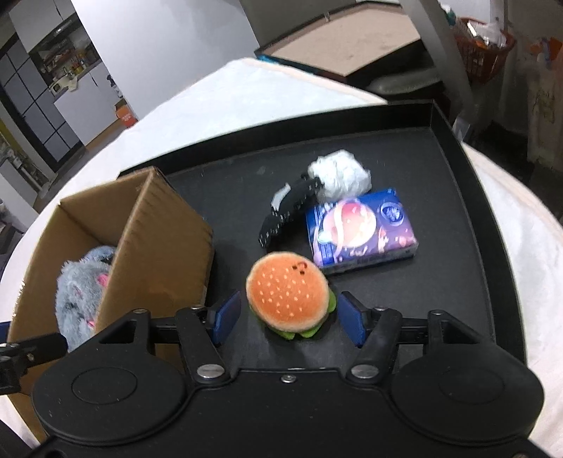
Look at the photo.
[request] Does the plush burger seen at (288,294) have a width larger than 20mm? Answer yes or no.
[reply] Yes
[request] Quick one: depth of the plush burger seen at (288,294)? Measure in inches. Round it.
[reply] 6in
